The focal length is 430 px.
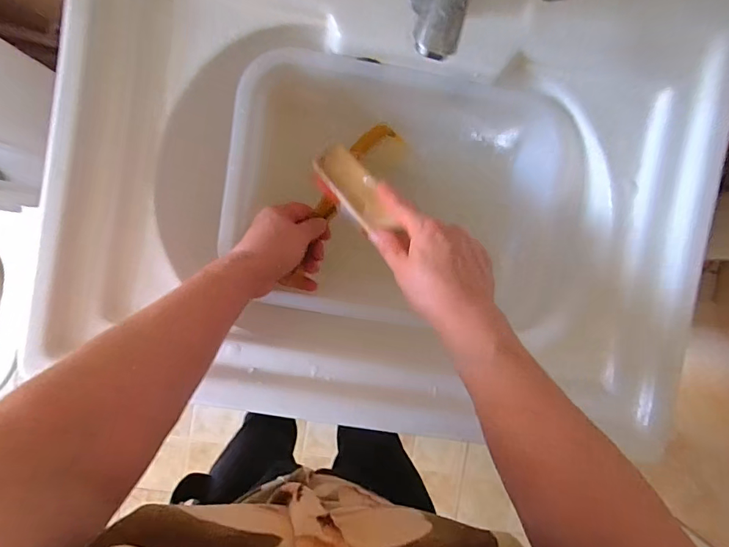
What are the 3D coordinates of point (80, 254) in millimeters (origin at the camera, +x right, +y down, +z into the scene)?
(-239, -16, 366)

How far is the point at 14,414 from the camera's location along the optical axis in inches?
7.93

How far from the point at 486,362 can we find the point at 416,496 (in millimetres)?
365

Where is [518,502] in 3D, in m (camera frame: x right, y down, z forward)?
(0.099, 0.147, 0.279)

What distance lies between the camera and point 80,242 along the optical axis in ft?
1.194

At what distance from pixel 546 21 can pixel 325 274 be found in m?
0.320

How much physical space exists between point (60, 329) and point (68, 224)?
0.289 ft

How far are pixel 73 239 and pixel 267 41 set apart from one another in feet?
0.787

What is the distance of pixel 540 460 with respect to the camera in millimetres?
273

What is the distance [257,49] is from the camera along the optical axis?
395 millimetres

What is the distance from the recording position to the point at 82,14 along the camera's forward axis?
34.8 centimetres

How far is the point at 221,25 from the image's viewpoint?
1.271ft

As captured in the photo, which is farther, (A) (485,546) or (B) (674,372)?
(B) (674,372)

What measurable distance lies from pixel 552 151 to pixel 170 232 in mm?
380

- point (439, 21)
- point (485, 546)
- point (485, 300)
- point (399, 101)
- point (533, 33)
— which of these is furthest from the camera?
point (399, 101)

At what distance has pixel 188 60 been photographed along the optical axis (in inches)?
15.26

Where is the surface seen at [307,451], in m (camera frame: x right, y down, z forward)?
(-0.149, 0.465, 1.136)

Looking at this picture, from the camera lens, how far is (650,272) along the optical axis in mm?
429

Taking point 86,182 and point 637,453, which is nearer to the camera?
point 86,182

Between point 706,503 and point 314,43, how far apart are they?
0.954m

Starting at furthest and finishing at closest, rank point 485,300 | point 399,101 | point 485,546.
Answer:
point 399,101
point 485,300
point 485,546

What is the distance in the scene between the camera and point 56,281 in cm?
35.8

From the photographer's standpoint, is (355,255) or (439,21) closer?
(439,21)
